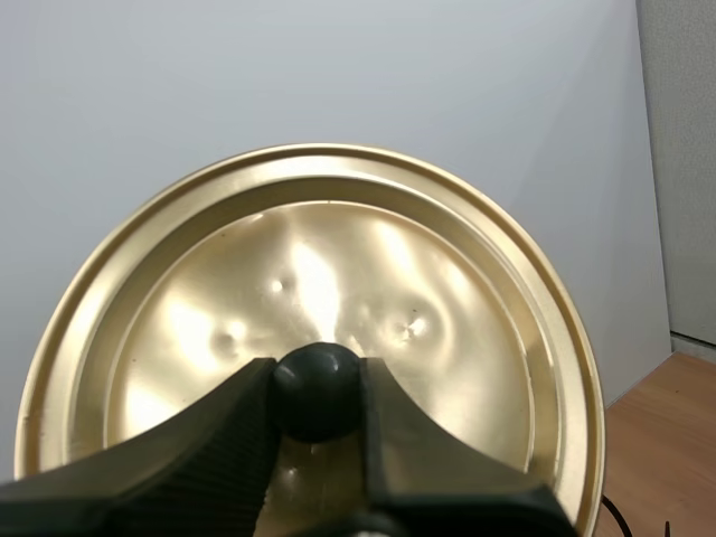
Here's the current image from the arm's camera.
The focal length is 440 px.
How far from the spot at pixel 436,178 is the lid at 324,258?
They're about 0.047 m apart.
Identify the one closer to the camera: the spot at pixel 168,330 or the spot at pixel 610,421.
Pretty sure it's the spot at pixel 168,330.
Looking at this photo, what's the depth of the spot at pixel 627,383?
I'd say 0.749 m.
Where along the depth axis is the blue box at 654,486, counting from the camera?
I can't see the blue box here.
